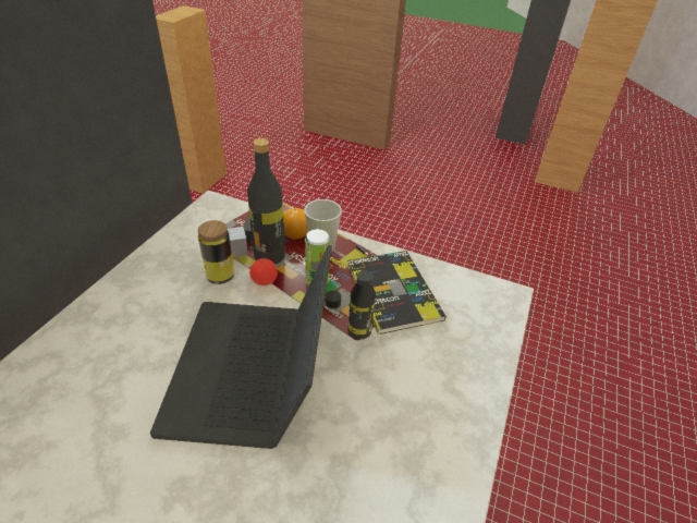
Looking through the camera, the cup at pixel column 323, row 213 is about 1.204 m away.
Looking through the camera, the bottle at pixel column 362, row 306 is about 0.948 m away.
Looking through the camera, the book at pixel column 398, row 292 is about 1.099 m away.
